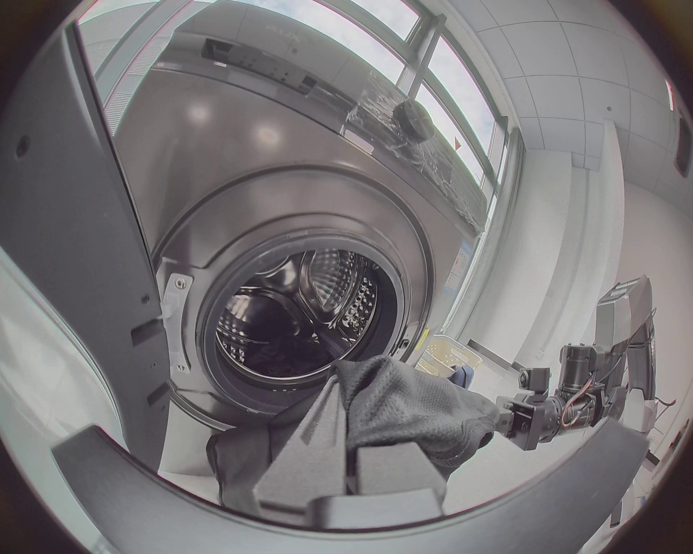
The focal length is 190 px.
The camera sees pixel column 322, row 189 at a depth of 189 millimeters.
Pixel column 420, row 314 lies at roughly 361 millimeters from the camera.
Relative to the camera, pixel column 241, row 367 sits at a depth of 284 millimeters.
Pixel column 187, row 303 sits 159 millimeters from the camera.
